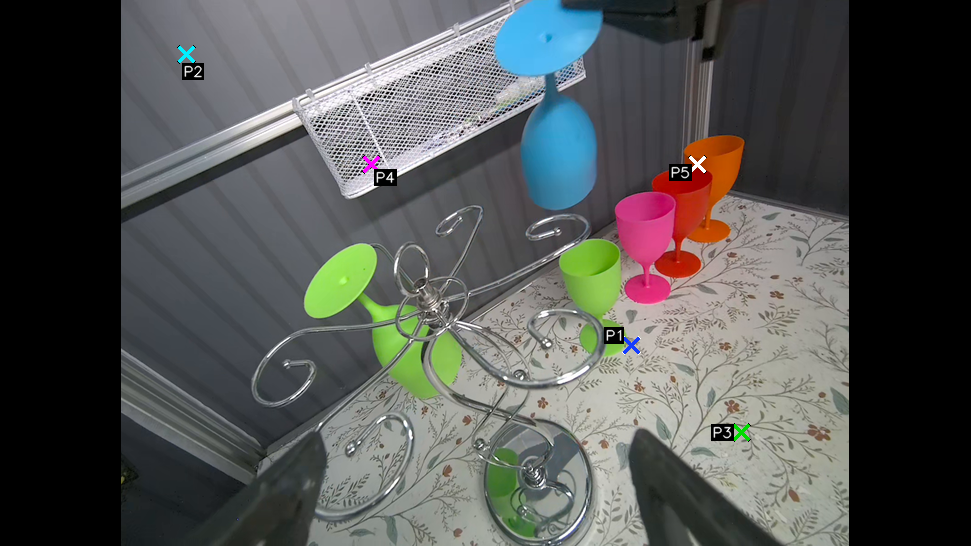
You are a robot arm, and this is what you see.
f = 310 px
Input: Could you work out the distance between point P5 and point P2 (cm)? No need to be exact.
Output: around 76 centimetres
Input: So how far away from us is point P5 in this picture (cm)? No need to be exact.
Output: around 54 centimetres
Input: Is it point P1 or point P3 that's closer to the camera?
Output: point P3
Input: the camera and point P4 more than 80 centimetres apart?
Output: no
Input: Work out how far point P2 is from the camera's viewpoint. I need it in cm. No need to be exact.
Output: around 36 centimetres
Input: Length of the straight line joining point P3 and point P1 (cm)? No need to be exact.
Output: around 16 centimetres
